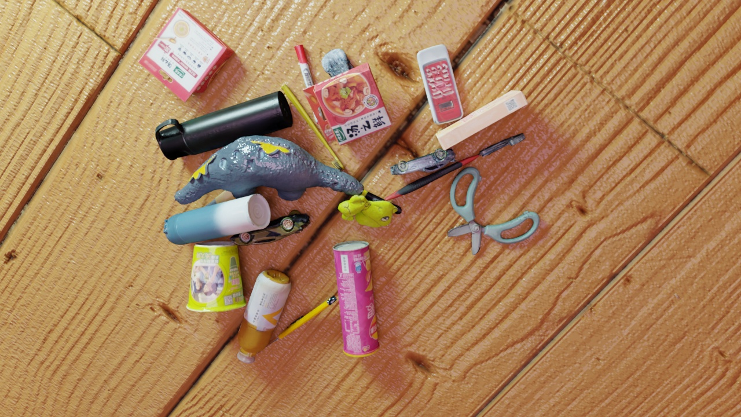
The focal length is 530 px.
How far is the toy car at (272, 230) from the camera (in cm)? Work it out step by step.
Edge pixels: (238, 245), (308, 215)
Real size across the line of sight ~ 14.5 cm
Size in pixels = sqrt((308 - 238)**2 + (245 - 215)**2) = 76 px
Depth = focal length * real size / size in pixels = 530 * 14.5 / 76 = 101.1 cm
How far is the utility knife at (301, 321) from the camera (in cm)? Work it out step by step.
Edge pixels: (272, 341), (337, 297)
Real size across the line of sight ~ 15.6 cm
Size in pixels = sqrt((337 - 272)**2 + (341 - 297)**2) = 78 px
Depth = focal length * real size / size in pixels = 530 * 15.6 / 78 = 106.0 cm
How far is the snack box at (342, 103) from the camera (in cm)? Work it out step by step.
Edge pixels: (316, 118), (379, 92)
Real size across the line of sight ~ 12.1 cm
Size in pixels = sqrt((379 - 316)**2 + (118 - 92)**2) = 68 px
Depth = focal length * real size / size in pixels = 530 * 12.1 / 68 = 94.3 cm
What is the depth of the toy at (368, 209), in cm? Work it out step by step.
Edge pixels: (338, 205), (392, 217)
Real size across the line of sight ~ 10.3 cm
Size in pixels = sqrt((392 - 338)**2 + (217 - 205)**2) = 55 px
Depth = focal length * real size / size in pixels = 530 * 10.3 / 55 = 99.3 cm
